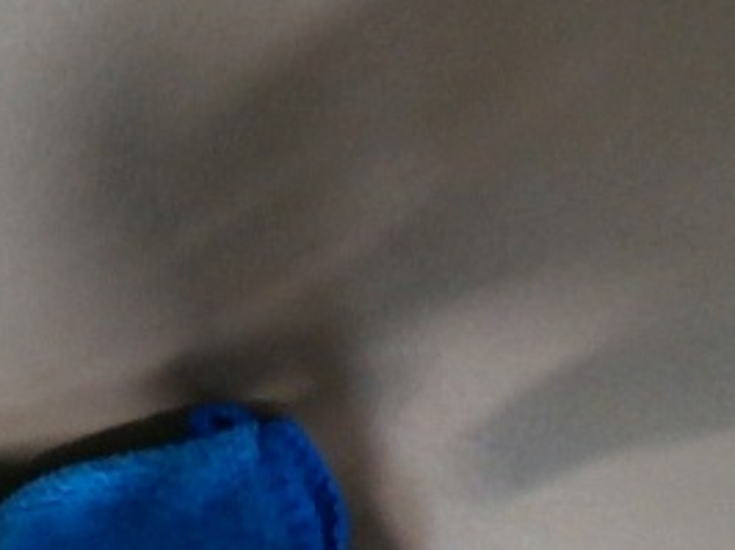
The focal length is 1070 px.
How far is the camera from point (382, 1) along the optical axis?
0.116 metres

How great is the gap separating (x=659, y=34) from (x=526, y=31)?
0.014 metres

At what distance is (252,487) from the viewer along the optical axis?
0.172 metres

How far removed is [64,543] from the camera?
0.180 metres

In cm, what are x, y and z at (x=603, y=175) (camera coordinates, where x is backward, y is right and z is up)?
(-13.0, 2.8, 1.2)

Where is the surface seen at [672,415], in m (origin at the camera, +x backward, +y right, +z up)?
(-0.162, 0.045, -0.021)

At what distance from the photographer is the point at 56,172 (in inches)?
5.60

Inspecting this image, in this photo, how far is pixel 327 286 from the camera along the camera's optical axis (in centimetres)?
15.2

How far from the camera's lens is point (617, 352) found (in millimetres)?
154

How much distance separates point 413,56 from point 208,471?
0.270ft

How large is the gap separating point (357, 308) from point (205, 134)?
0.118 ft

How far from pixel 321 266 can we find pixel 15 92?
47mm

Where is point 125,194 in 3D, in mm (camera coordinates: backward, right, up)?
(-143, -33, 11)

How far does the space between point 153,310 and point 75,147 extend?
33 millimetres

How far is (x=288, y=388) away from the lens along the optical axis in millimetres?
172

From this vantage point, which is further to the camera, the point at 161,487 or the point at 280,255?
the point at 161,487

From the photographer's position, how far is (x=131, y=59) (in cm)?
12.6

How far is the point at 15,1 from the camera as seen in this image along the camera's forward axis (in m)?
0.122

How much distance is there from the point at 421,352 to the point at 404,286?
0.014 m
